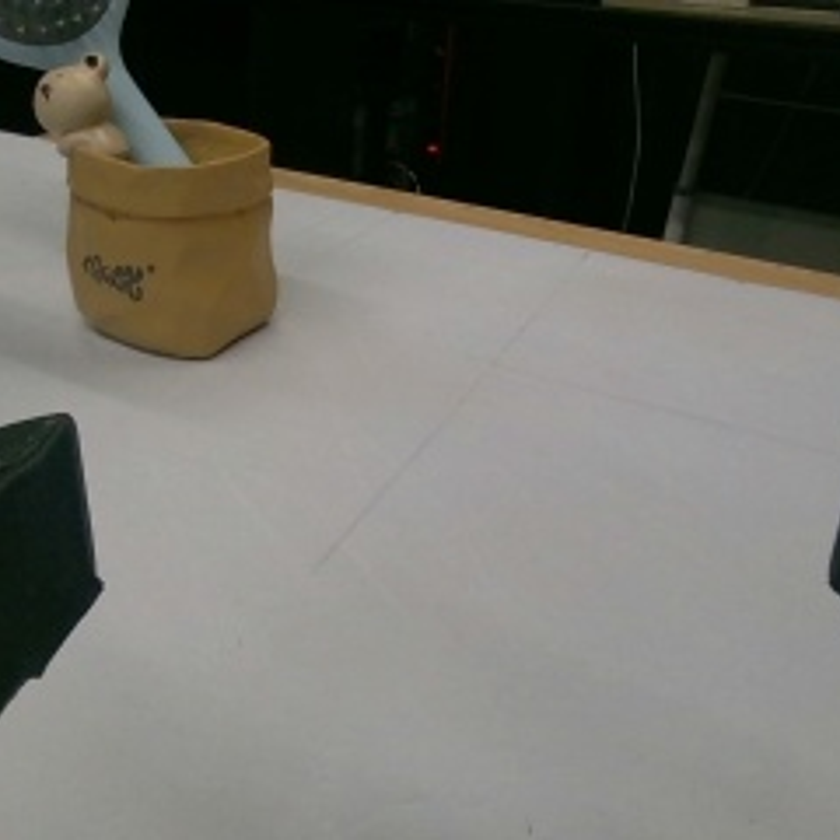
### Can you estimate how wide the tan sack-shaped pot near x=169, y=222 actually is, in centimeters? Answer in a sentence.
Width-wise, the tan sack-shaped pot near x=169, y=222 comes in at 7.7 centimeters.

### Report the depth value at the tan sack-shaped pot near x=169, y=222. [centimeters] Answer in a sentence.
The z-distance from the camera to the tan sack-shaped pot near x=169, y=222 is 27.2 centimeters.

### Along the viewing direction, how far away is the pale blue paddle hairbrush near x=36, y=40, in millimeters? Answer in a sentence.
Seen from the camera, the pale blue paddle hairbrush near x=36, y=40 lies at a depth of 276 millimeters.

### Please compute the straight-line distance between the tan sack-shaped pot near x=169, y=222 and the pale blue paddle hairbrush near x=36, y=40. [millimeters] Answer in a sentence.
The pale blue paddle hairbrush near x=36, y=40 lies at a distance from the tan sack-shaped pot near x=169, y=222 of about 84 millimeters.

